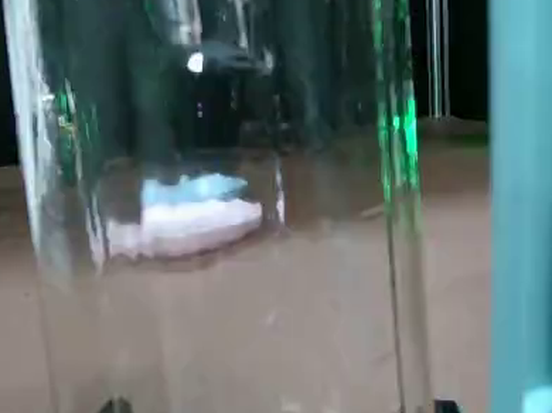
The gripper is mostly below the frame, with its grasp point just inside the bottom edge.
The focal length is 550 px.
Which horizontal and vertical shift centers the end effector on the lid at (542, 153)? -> 4.9 centimeters to the right, 7.2 centimeters up.
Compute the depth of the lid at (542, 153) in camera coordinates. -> 9.2 centimeters.
